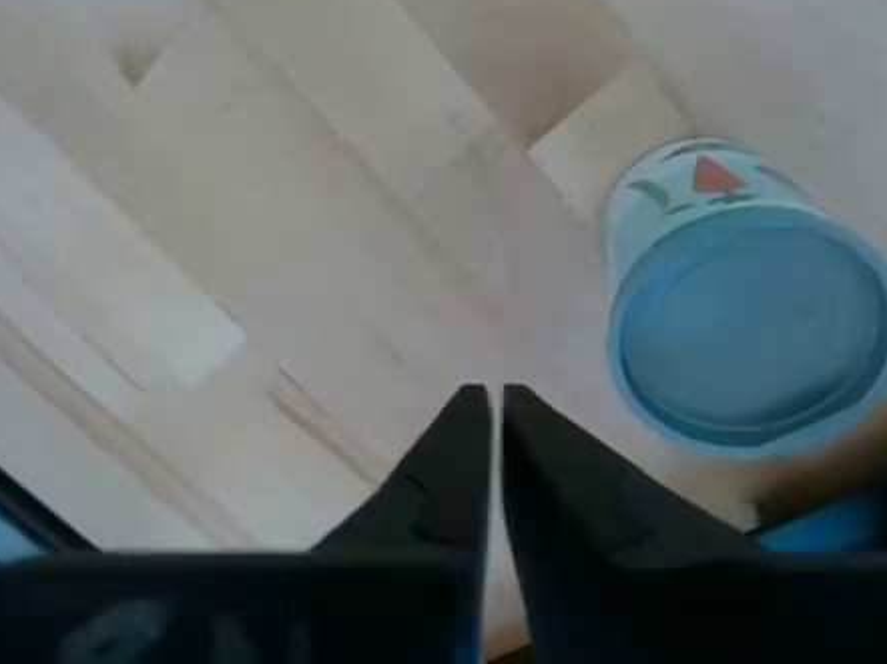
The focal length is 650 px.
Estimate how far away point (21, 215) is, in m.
0.28
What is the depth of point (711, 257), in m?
0.14
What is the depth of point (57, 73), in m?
0.25
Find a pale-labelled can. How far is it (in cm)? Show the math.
Pixel: (757, 323)
Edge pixels: (646, 420), (815, 209)
Span in the image = sqrt((815 - 646)^2 + (420 - 209)^2) = 270 px
Actual span: about 5.9 cm
Distance = focal length * actual span / span in the image = 650 * 5.9 / 270 = 14.2 cm
